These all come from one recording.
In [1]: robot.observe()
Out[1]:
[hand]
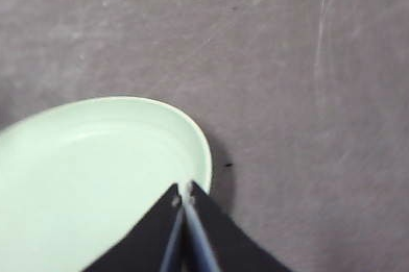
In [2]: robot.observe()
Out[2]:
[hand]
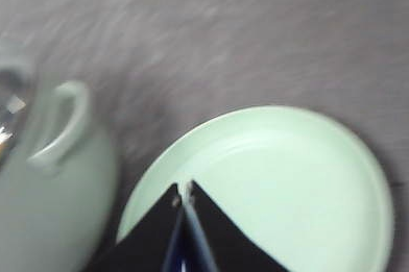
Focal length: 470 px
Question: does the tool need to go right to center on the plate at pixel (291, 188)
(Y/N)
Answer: Y

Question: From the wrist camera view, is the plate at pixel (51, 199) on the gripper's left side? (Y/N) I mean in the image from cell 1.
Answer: Y

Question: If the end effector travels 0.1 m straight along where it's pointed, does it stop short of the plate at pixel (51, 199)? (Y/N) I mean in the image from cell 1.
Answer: Y

